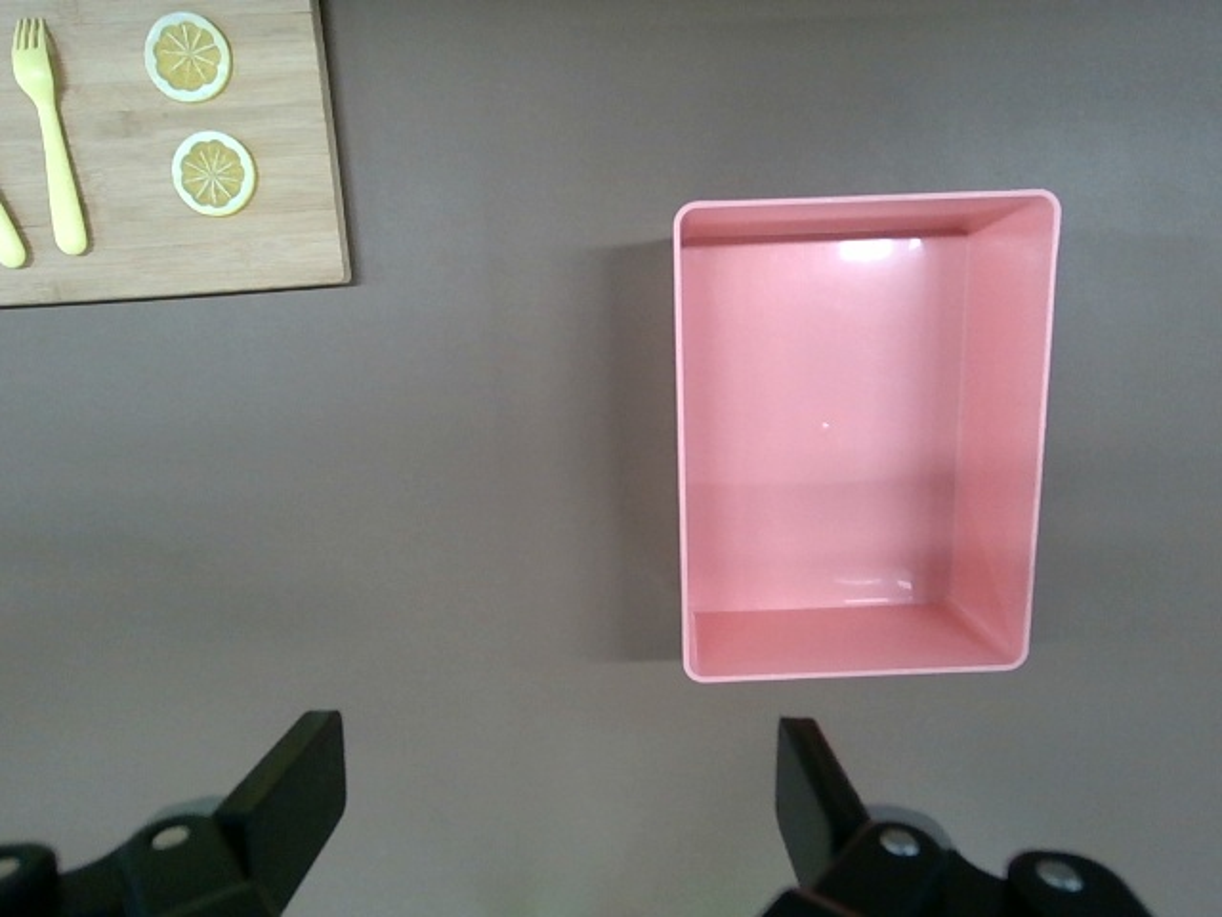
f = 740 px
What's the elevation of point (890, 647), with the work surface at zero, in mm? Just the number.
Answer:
68
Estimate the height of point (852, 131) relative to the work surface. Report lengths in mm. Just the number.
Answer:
0
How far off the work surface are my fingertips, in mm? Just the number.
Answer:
428
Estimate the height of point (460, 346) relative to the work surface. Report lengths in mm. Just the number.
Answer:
0
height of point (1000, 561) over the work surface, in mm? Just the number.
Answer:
61
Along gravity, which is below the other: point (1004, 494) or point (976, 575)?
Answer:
point (976, 575)
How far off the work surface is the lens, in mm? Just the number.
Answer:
578
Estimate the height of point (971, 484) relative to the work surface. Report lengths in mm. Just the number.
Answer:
18
